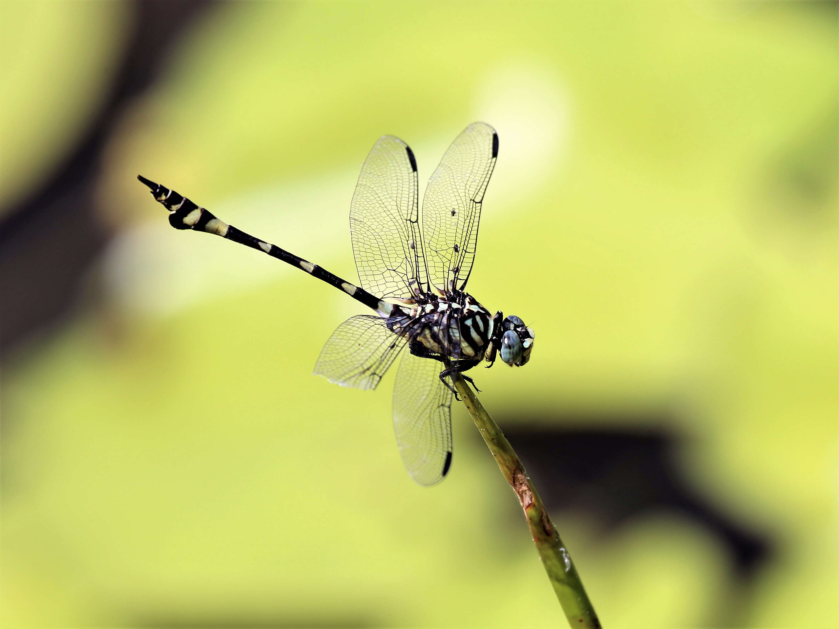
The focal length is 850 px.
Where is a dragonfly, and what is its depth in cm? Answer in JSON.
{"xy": [406, 287], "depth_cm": 13.9}
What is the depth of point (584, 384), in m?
0.18
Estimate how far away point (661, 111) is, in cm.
20.7
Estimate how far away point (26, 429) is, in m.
0.21
